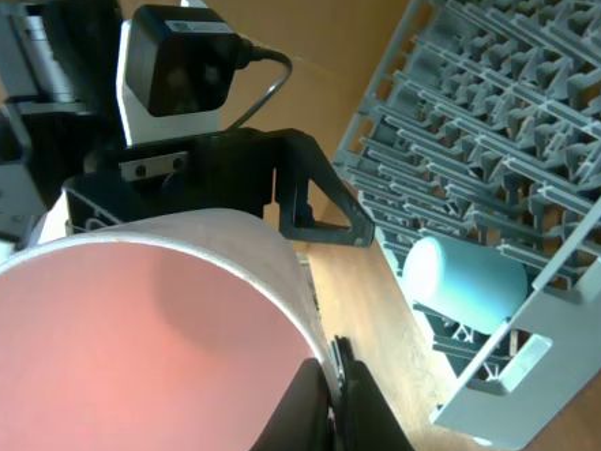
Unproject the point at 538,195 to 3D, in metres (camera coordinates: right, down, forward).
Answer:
(0.226, -0.028, 0.403)

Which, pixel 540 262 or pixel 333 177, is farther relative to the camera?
pixel 540 262

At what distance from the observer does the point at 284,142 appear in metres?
0.26

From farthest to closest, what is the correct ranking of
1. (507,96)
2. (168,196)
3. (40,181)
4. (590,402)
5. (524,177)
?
1. (507,96)
2. (524,177)
3. (590,402)
4. (40,181)
5. (168,196)

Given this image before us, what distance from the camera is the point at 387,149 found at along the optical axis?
694mm

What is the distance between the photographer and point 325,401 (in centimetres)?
7.7

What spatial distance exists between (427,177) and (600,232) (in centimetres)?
27.7

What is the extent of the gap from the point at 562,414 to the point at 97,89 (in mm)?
412

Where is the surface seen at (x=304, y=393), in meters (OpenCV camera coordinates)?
(0.001, 0.029, 0.076)

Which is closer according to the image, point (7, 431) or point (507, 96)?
point (7, 431)

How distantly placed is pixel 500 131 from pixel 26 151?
46.6 centimetres

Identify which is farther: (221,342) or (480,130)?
(480,130)

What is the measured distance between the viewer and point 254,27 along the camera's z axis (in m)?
0.79

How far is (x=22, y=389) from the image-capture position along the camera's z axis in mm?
125

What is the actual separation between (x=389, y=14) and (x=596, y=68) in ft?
1.60

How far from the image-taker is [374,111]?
0.70m

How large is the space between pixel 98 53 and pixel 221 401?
20.1cm

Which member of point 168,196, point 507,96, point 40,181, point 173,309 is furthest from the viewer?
point 507,96

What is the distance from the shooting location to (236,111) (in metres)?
0.86

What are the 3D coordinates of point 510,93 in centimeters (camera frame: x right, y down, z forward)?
(23.8, -15.0, 48.2)

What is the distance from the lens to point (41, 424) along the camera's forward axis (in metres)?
0.13

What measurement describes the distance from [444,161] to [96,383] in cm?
48.2

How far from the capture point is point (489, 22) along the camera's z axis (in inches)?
20.51
